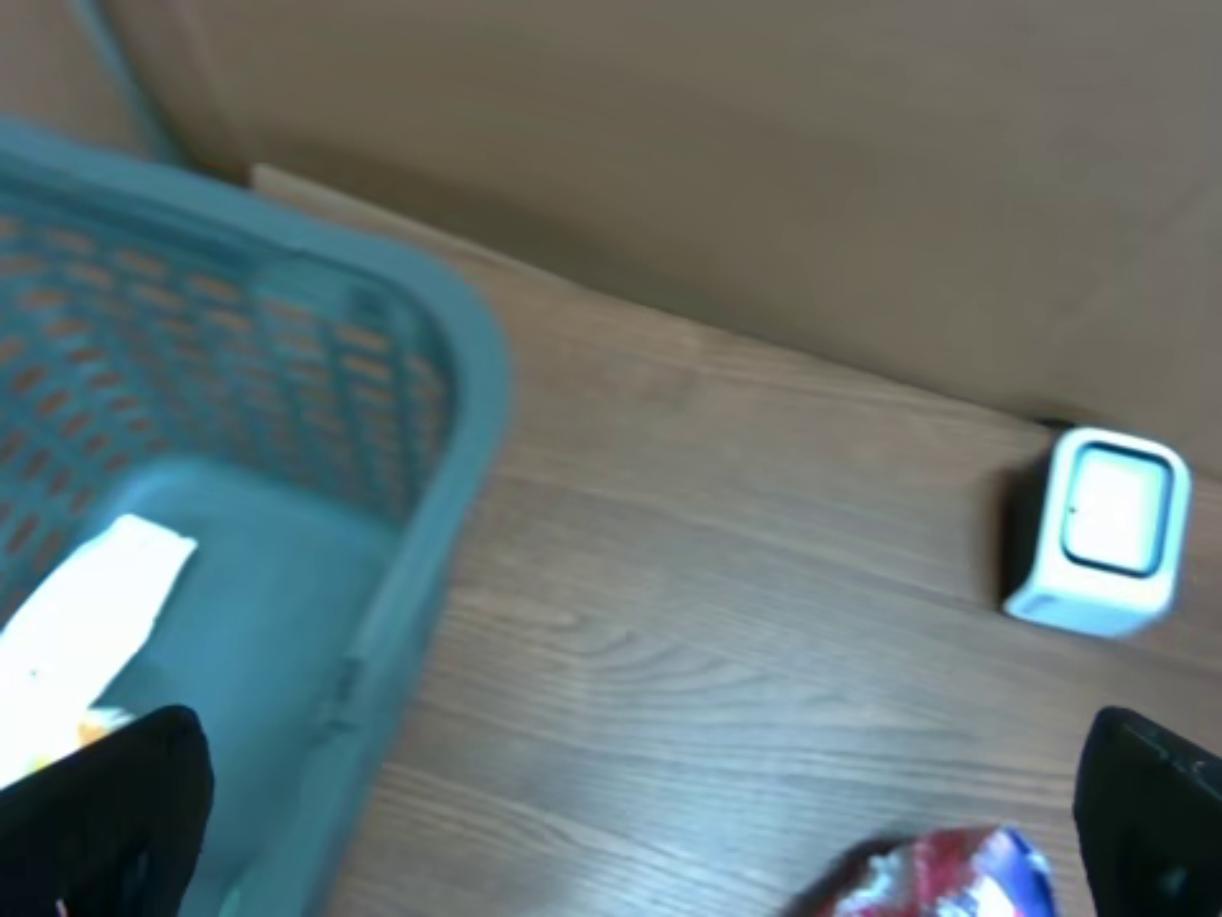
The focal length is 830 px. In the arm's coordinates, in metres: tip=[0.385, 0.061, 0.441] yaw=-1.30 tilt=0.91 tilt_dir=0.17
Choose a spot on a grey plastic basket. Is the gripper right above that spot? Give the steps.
Grey plastic basket: pixel (113, 345)
Going straight down, the gripper lands at: (525, 834)
Offset right in the picture ≈ -0.237 m
Offset up in the picture ≈ 0.230 m
Picture right, in the arm's axes = (cos(yaw), sin(yaw)) = (cos(-1.30), sin(-1.30)) = (0.267, -0.964)
Picture up, in the arm's axes = (-sin(yaw), cos(yaw)) = (0.964, 0.267)
Move = offset right × picture right + offset up × picture up = -0.237 × (0.267, -0.964) + 0.230 × (0.964, 0.267) = (0.158, 0.290) m
New position = tip + move = (0.385, 0.061) + (0.158, 0.290) = (0.543, 0.351) m
Distance to move = √(0.158² + 0.290²) = 0.330 m
Lined up (within 0.02 m)? 0.330 ≥ 0.02, so no
